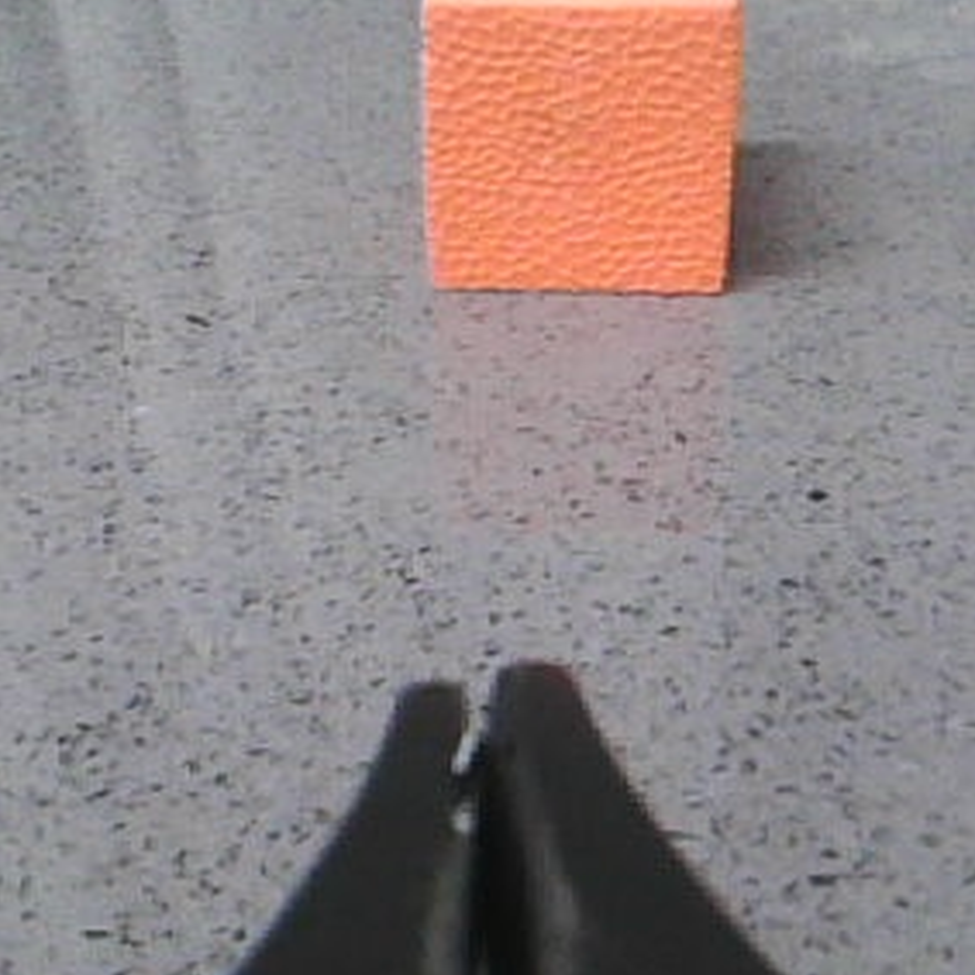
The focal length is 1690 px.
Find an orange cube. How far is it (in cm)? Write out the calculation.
Location: (583, 101)
Edge pixels: (425, 103), (742, 103)
Apparent size = 742 - 425 = 317 px
Real size ~ 6.0 cm
Distance from the camera = focal length * real size / apparent size = 1690 * 6.0 / 317 = 32.0 cm
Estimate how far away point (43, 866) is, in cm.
20.7
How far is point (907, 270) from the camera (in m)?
0.346
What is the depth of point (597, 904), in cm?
8.3
